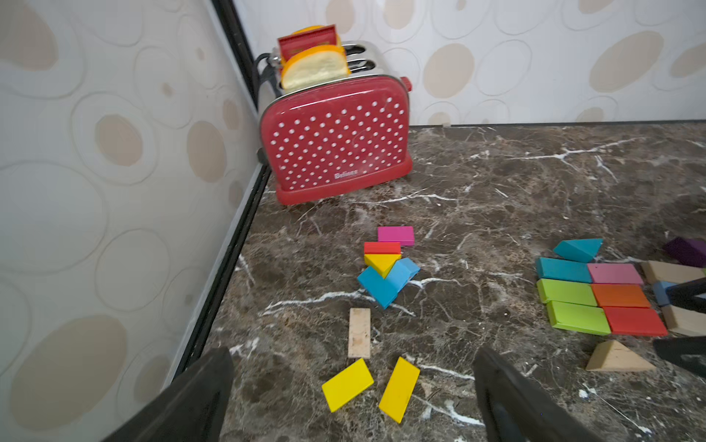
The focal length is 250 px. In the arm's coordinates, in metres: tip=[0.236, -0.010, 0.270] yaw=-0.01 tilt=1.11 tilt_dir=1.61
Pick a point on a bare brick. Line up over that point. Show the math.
Bare brick: at (359, 332)
Going straight down, the gripper lands at: (369, 399)
Offset right in the picture ≈ -0.011 m
Offset up in the picture ≈ 0.071 m
Picture right, in the arm's axes = (cos(yaw), sin(yaw)) = (cos(-0.01), sin(-0.01)) = (1.000, -0.010)
Picture up, in the arm's axes = (-sin(yaw), cos(yaw)) = (0.010, 1.000)
Move = offset right × picture right + offset up × picture up = -0.011 × (1.000, -0.010) + 0.071 × (0.010, 1.000) = (-0.010, 0.071) m
New position = tip + move = (0.236, -0.010) + (-0.010, 0.071) = (0.226, 0.061) m
Length of the move = √((-0.010)² + 0.071²) = 0.072 m
Already lined up (within 0.02 m)? 0.072 ≥ 0.02, so no
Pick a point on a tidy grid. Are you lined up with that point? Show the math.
Tidy grid: at (595, 298)
Going straight down, the gripper lands at: (369, 399)
Offset right in the picture ≈ 0.312 m
Offset up in the picture ≈ 0.102 m
Picture right, in the arm's axes = (cos(yaw), sin(yaw)) = (cos(-0.01), sin(-0.01)) = (1.000, -0.010)
Picture up, in the arm's axes = (-sin(yaw), cos(yaw)) = (0.010, 1.000)
Move = offset right × picture right + offset up × picture up = 0.312 × (1.000, -0.010) + 0.102 × (0.010, 1.000) = (0.313, 0.099) m
New position = tip + move = (0.236, -0.010) + (0.313, 0.099) = (0.549, 0.089) m
Length of the move = √(0.313² + 0.099²) = 0.328 m
Lined up (within 0.02 m)? 0.328 ≥ 0.02, so no
